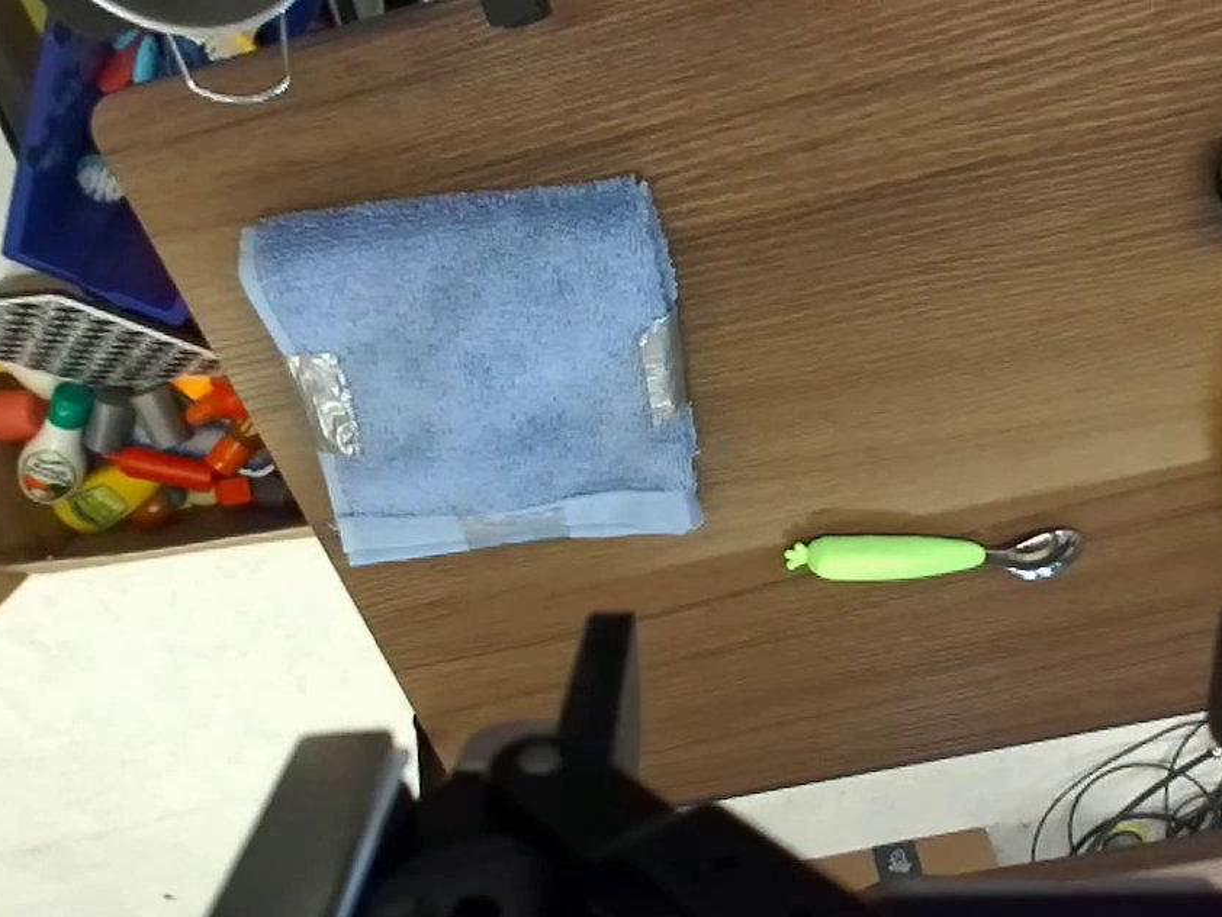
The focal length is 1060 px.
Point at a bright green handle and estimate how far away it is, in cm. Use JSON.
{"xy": [839, 556], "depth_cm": 53.3}
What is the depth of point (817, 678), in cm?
59.9
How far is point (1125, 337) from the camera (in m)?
0.48
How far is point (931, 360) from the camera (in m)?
0.48
